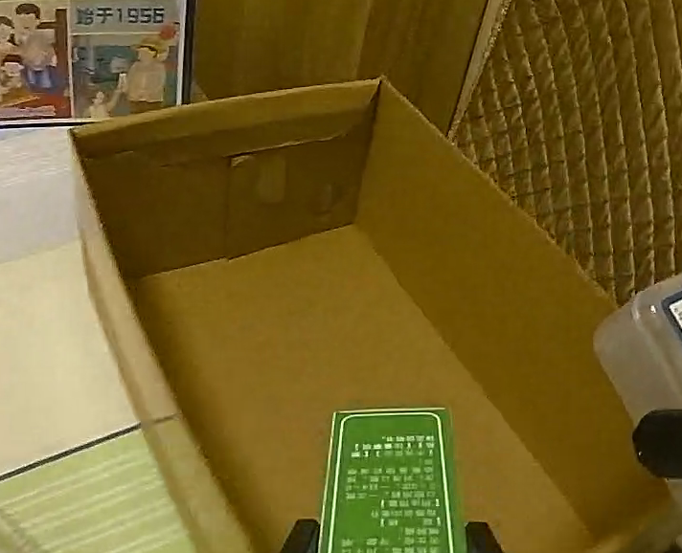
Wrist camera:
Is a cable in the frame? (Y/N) N
Find the quilted tan chair. Give the pixel, then the depth in m. (640, 139), 0.731 m
Estimate the true distance between pixel (79, 191) and the cardboard box @ (123, 292). Answer in m. Just the number. 0.113
Please tell me the depth of pixel (200, 347) as seen from the camera. Answer in m. Just the number. 0.452
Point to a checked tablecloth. Can't see any checked tablecloth
how far is pixel (301, 172) from pixel (543, 196) in real life
Answer in m. Just the number. 0.466
